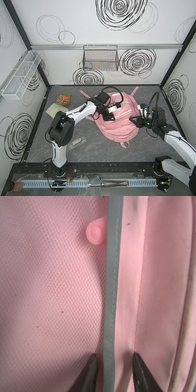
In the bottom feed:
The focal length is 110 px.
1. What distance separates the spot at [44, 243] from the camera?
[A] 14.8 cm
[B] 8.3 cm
[B]
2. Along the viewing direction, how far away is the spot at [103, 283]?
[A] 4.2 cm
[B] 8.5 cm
[B]
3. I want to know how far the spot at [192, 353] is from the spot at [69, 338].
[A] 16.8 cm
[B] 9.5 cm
[B]
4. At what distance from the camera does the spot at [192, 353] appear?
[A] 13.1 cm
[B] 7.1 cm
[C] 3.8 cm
[B]
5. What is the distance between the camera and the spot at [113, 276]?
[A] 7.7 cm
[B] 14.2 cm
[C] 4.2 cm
[A]
